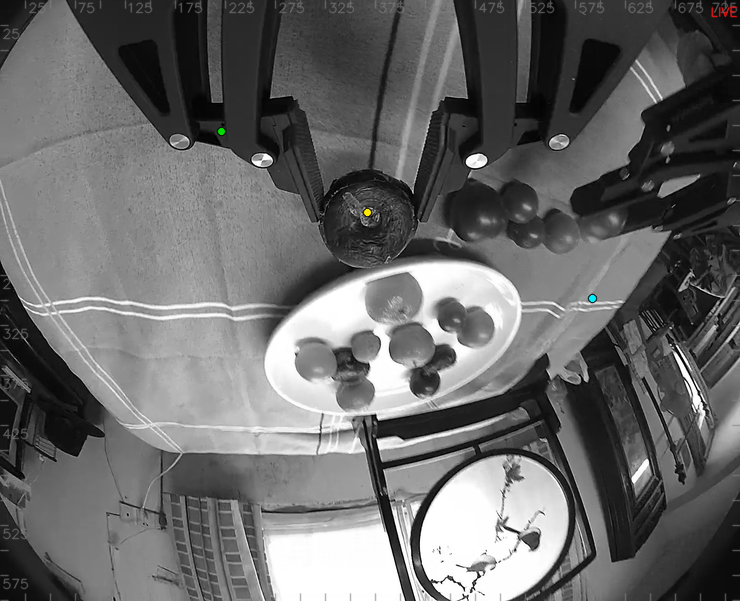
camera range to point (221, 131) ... 0.07 meters
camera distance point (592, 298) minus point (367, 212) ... 0.23 meters
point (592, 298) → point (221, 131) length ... 0.48 meters
